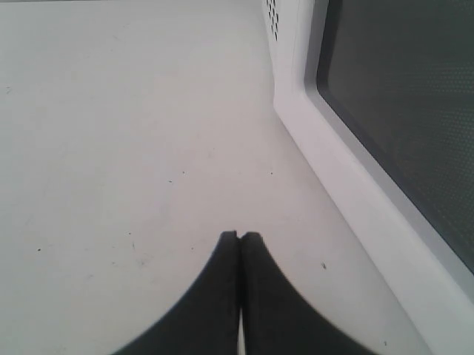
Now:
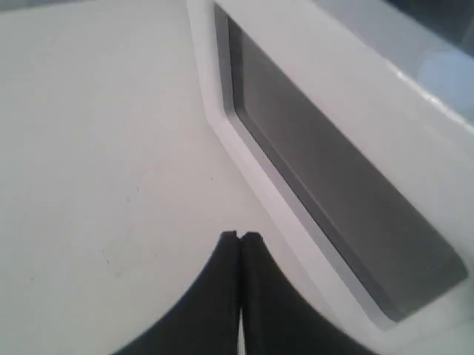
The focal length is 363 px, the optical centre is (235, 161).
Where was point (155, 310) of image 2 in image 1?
hidden
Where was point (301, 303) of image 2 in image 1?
on the gripper
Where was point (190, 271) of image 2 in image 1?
hidden
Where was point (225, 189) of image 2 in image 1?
[286, 191]
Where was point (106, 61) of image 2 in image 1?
[170, 59]
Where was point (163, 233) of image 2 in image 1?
[203, 225]
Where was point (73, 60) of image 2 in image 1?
[138, 54]
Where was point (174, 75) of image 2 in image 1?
[239, 78]
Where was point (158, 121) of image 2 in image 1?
[216, 115]
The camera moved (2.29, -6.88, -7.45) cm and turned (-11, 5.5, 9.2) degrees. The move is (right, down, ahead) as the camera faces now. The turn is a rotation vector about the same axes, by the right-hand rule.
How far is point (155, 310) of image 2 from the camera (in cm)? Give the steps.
Same point in image 1: hidden, so can't triangulate
Depth by eye ≈ 30.9 cm
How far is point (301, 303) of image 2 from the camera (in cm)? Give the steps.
Same point in image 1: it moves with the camera, so can't triangulate
Depth by eye ≈ 7.7 cm
